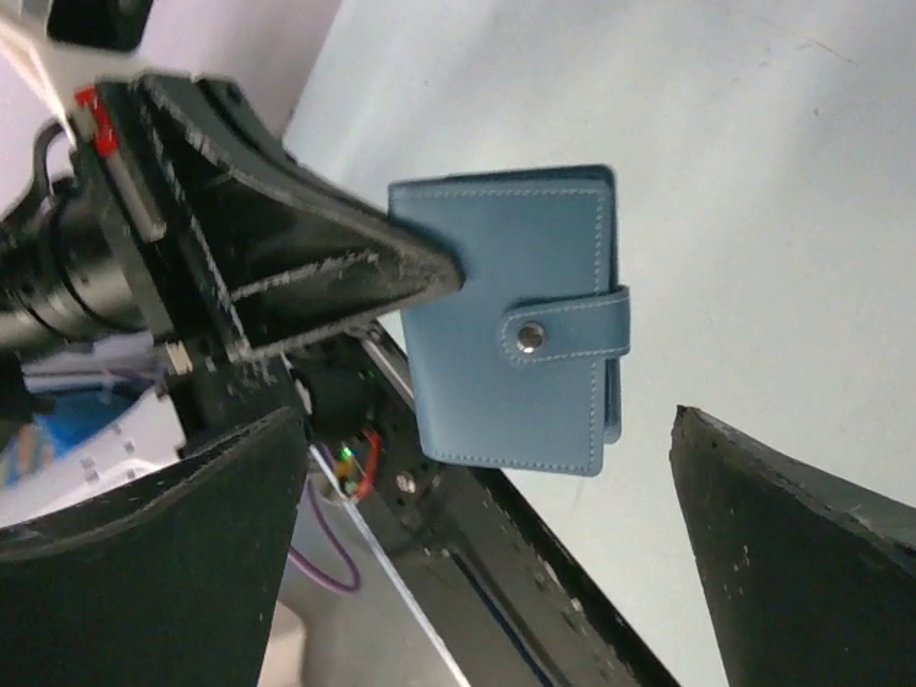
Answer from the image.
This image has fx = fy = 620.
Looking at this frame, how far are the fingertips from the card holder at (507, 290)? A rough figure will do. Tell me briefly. Distance from the fingertips to the card holder: 80 millimeters.
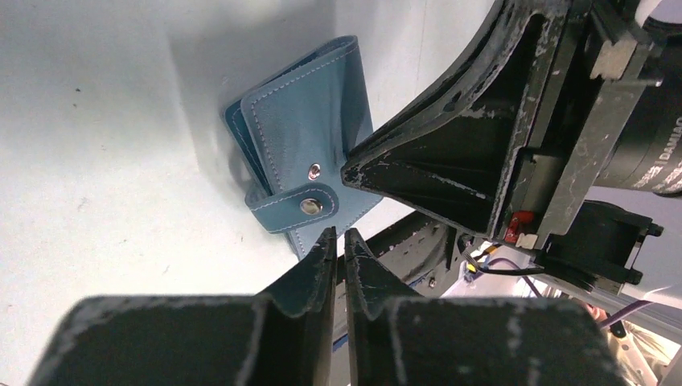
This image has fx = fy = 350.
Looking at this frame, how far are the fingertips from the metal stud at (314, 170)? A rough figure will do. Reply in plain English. Distance from the fingertips to the metal stud at (314, 170): 39 millimeters.
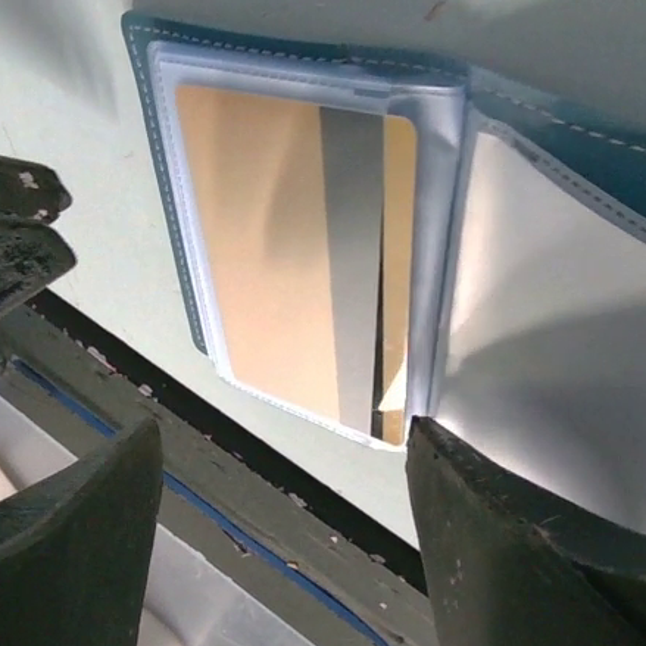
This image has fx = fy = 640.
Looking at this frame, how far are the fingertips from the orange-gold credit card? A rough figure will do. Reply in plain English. Distance from the fingertips to the orange-gold credit card: 42 millimeters.
